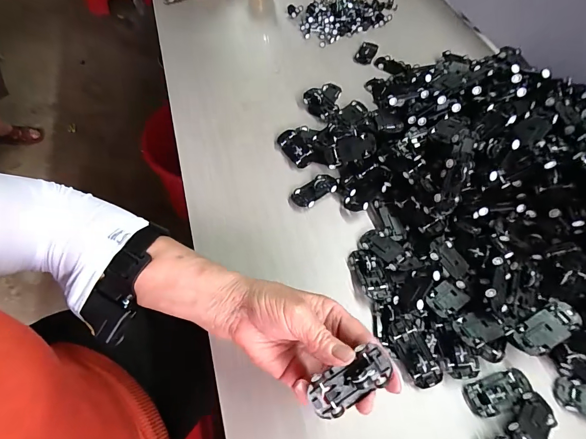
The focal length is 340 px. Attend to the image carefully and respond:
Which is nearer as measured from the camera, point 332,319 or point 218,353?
point 332,319

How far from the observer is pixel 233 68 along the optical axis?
24.35 inches

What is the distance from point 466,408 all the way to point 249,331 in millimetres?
228

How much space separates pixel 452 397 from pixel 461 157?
0.24 m

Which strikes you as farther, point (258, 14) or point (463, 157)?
point (258, 14)

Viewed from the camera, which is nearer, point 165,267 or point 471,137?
point 165,267

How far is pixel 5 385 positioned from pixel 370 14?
2.469 ft

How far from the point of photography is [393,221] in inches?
17.00

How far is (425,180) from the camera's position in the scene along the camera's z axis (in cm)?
40.9

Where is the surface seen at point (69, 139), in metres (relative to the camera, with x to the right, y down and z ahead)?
(-0.956, -0.341, 1.372)

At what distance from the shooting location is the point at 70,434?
0.20m

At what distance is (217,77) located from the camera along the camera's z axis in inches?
24.18

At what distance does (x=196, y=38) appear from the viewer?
658mm

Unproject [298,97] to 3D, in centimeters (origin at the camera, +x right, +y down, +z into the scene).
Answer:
(0.6, -19.2, 54.3)

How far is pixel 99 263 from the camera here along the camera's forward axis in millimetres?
289

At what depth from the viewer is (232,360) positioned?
333mm

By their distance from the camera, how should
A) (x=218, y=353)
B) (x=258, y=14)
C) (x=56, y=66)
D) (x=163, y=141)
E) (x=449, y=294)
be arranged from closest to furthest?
(x=218, y=353) → (x=449, y=294) → (x=258, y=14) → (x=163, y=141) → (x=56, y=66)

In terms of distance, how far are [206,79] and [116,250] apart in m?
0.42

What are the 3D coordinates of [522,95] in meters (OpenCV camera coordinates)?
(0.267, -0.146, 0.439)

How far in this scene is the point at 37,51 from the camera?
1.39 metres

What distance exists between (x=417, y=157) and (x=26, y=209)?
406 mm

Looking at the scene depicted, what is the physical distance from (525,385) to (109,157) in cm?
151.5

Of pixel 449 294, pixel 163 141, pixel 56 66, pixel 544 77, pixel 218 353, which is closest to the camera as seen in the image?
pixel 218 353
